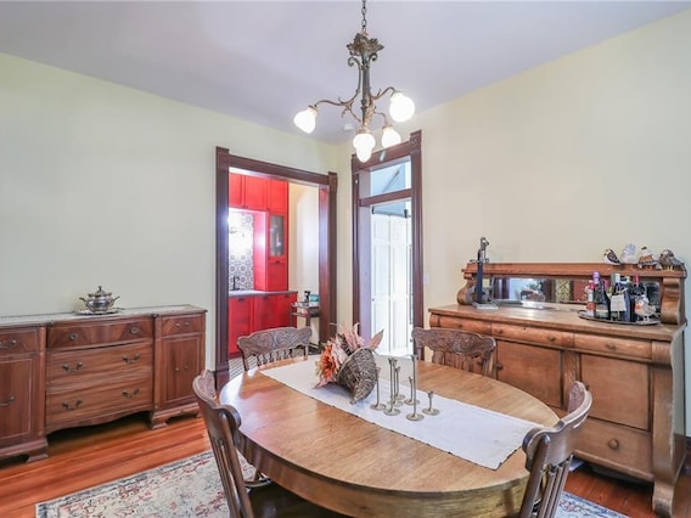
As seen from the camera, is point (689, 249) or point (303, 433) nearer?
point (303, 433)

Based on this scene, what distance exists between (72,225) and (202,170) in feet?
4.09

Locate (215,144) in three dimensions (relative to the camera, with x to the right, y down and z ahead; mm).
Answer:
(-1349, -1195, 3822)

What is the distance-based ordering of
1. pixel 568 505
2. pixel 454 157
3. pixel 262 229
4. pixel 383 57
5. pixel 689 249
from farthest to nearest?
pixel 262 229, pixel 454 157, pixel 383 57, pixel 689 249, pixel 568 505

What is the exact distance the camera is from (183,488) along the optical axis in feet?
7.01

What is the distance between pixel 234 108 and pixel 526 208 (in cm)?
291

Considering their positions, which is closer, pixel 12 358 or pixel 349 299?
pixel 12 358

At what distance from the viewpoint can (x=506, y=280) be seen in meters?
3.24

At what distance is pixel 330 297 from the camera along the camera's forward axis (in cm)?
480

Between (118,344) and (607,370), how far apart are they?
10.8 ft

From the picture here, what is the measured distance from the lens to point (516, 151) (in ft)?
10.5

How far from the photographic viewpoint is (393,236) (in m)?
5.15

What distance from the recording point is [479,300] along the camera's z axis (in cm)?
313

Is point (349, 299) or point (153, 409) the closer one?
point (153, 409)

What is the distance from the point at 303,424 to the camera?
4.07ft

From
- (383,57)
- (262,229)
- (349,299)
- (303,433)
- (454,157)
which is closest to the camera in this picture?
(303,433)

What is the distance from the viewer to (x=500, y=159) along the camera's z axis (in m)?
3.30

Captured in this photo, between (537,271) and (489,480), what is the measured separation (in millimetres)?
2406

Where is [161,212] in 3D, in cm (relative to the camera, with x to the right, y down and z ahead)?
(-174, -44, 346)

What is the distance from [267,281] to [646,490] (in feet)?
16.4

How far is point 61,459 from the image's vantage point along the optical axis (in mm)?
2447

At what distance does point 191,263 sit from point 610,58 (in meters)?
3.84

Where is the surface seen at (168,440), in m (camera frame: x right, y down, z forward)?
(-1.32, 1.36, 2.74)
